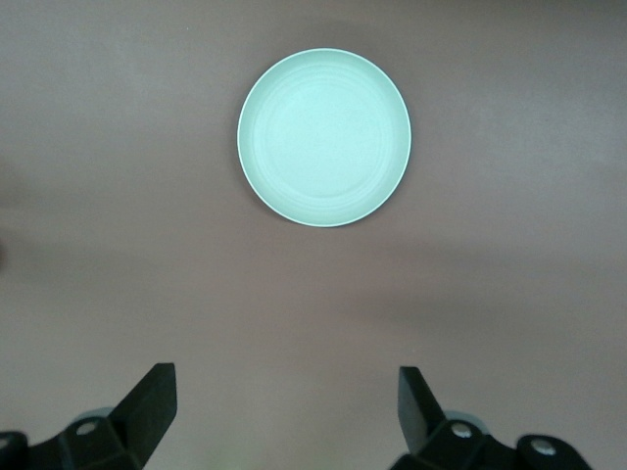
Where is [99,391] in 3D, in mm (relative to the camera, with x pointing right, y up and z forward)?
(-344, -246, 596)

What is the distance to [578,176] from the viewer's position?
1.748 ft

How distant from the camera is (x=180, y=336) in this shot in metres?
0.58

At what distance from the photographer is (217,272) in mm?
555

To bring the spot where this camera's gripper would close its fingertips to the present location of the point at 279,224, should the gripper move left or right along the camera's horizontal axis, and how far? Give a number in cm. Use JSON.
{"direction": "left", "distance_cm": 4.1}

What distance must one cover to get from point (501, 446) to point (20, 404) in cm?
74.8

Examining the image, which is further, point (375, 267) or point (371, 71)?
point (375, 267)

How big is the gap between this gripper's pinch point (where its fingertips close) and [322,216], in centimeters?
37.4

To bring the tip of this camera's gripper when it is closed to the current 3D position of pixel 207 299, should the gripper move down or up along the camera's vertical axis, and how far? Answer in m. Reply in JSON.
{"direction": "down", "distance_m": 0.033}

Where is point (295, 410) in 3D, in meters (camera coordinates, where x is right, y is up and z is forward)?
(-0.033, -0.282, 0.611)

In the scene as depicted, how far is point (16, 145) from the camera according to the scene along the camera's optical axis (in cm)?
50.9

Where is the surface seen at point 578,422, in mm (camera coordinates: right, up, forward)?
(438, -311, 627)

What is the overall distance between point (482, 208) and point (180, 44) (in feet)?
1.52

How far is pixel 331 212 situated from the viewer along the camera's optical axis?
528 millimetres

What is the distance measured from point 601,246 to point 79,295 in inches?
30.62

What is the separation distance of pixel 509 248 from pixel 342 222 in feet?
0.83

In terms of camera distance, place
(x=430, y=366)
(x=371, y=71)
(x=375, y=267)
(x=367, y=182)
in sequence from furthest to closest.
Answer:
(x=430, y=366) → (x=375, y=267) → (x=367, y=182) → (x=371, y=71)

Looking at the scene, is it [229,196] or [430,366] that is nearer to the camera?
[229,196]

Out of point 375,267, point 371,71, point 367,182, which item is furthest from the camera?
point 375,267

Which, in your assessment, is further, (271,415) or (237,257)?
(271,415)

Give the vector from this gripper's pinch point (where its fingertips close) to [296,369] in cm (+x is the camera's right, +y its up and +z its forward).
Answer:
(-2.0, -14.9, 43.0)

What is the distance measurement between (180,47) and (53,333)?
461 mm

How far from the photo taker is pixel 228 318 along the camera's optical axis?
57.2 centimetres

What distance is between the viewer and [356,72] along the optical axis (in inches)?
19.16

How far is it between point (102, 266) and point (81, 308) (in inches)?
3.04

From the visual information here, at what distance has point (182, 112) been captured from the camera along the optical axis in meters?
0.50

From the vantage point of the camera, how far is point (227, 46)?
1.597ft
